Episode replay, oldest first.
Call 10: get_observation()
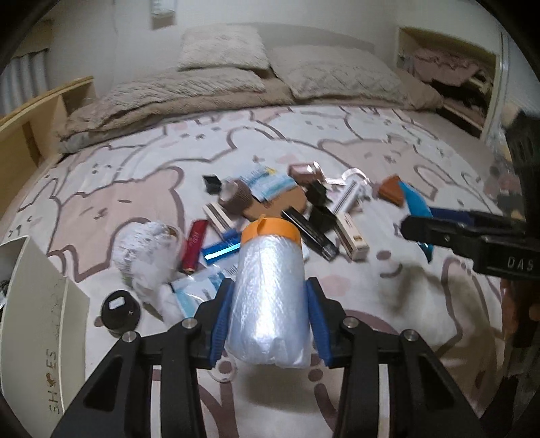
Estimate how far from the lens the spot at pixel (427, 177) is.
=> 35.6 centimeters.
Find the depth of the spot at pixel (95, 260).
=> 22.1 centimeters.
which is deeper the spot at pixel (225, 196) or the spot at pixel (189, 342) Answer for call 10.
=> The spot at pixel (225, 196).
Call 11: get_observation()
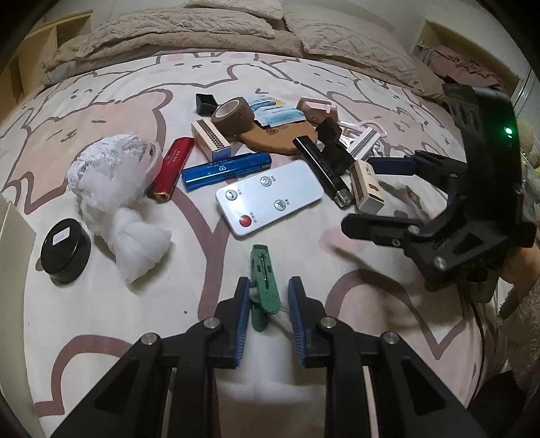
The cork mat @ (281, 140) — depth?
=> 20.1 centimeters.
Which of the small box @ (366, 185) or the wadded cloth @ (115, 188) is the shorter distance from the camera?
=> The wadded cloth.
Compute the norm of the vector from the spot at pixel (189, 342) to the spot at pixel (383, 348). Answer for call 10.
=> 7.6 centimeters.
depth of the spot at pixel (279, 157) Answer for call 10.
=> 37.8 centimeters.
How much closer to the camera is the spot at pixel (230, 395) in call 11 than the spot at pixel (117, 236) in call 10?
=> 17.0 centimeters.
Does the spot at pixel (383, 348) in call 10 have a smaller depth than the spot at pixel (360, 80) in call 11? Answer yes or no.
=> Yes.
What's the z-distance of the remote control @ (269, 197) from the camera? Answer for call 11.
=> 15.5 centimeters.
